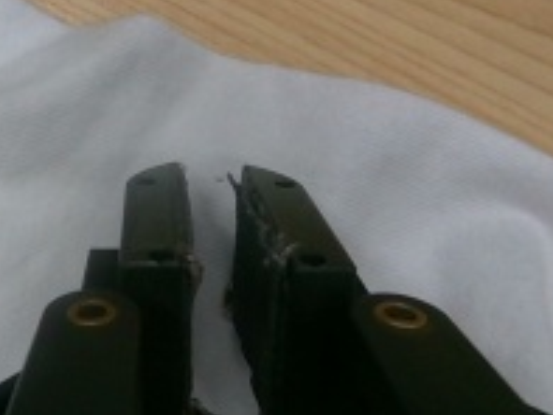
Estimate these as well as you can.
distance from the spot at pixel (x=324, y=12) to the sock at pixel (x=18, y=180) is roughly 7.6 cm
As far as I can tell, the spot at pixel (x=324, y=12) is 13.8 cm from the camera.
The nearer to the camera, of the spot at pixel (x=385, y=304) and the sock at pixel (x=18, y=180), is the spot at pixel (x=385, y=304).
